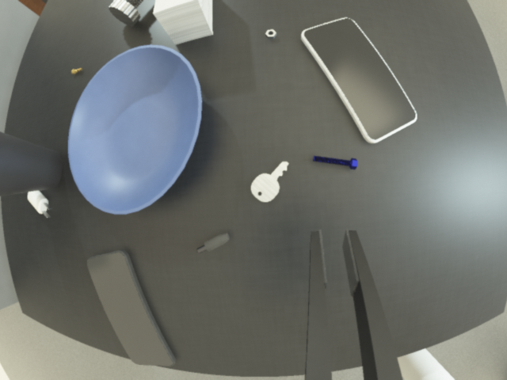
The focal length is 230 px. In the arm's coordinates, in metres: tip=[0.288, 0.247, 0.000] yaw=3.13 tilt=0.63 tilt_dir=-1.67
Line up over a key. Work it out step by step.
Key: at (268, 184)
Where the gripper would land if it went straight down: (312, 220)
Offset right in the picture: about -0.040 m
Offset up in the picture: about 0.034 m
Picture right, in the arm's axes = (cos(yaw), sin(yaw)) = (cos(3.13), sin(3.13)) = (-1.000, 0.012)
Picture up, in the arm's axes = (-sin(yaw), cos(yaw)) = (-0.012, -1.000)
Move = offset right * picture right + offset up * picture up = -0.040 * (-1.000, 0.012) + 0.034 * (-0.012, -1.000) = (0.040, -0.034) m
Goal = tip + move = (0.288, 0.247) + (0.040, -0.034) = (0.328, 0.213) m
Distance to move = sqrt(0.040^2 + (-0.034)^2) = 0.052 m
Lined up before moving (within 0.02 m)? 0.052 >= 0.02, so no
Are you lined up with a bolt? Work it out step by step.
Bolt: at (337, 161)
Where the gripper would land if it went straight down: (312, 220)
Offset right in the picture: about 0.022 m
Offset up in the picture: about 0.053 m
Picture right, in the arm's axes = (cos(yaw), sin(yaw)) = (cos(3.13), sin(3.13)) = (-1.000, 0.012)
Picture up, in the arm's axes = (-sin(yaw), cos(yaw)) = (-0.012, -1.000)
Move = offset right * picture right + offset up * picture up = 0.022 * (-1.000, 0.012) + 0.053 * (-0.012, -1.000) = (-0.023, -0.053) m
Goal = tip + move = (0.288, 0.247) + (-0.023, -0.053) = (0.265, 0.194) m
Distance to move = sqrt((-0.023)^2 + (-0.053)^2) = 0.058 m
Lined up (within 0.02 m)? 0.058 >= 0.02, so no
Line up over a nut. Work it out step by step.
Nut: at (270, 32)
Where the gripper would land if it went straight down: (312, 220)
Offset right in the picture: about -0.039 m
Offset up in the picture: about 0.199 m
Picture right, in the arm's axes = (cos(yaw), sin(yaw)) = (cos(3.13), sin(3.13)) = (-1.000, 0.012)
Picture up, in the arm's axes = (-sin(yaw), cos(yaw)) = (-0.012, -1.000)
Move = offset right * picture right + offset up * picture up = -0.039 * (-1.000, 0.012) + 0.199 * (-0.012, -1.000) = (0.037, -0.199) m
Goal = tip + move = (0.288, 0.247) + (0.037, -0.199) = (0.325, 0.048) m
Distance to move = sqrt(0.037^2 + (-0.199)^2) = 0.202 m
Lined up before moving (within 0.02 m)? 0.202 >= 0.02, so no
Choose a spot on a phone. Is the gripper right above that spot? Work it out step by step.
Phone: at (360, 78)
Where the gripper would land if it went straight down: (312, 220)
Offset right in the picture: about 0.051 m
Offset up in the picture: about 0.140 m
Picture right, in the arm's axes = (cos(yaw), sin(yaw)) = (cos(3.13), sin(3.13)) = (-1.000, 0.012)
Picture up, in the arm's axes = (-sin(yaw), cos(yaw)) = (-0.012, -1.000)
Move = offset right * picture right + offset up * picture up = 0.051 * (-1.000, 0.012) + 0.140 * (-0.012, -1.000) = (-0.053, -0.139) m
Goal = tip + move = (0.288, 0.247) + (-0.053, -0.139) = (0.235, 0.108) m
Distance to move = sqrt((-0.053)^2 + (-0.139)^2) = 0.149 m
Lined up (within 0.02 m)? 0.149 >= 0.02, so no
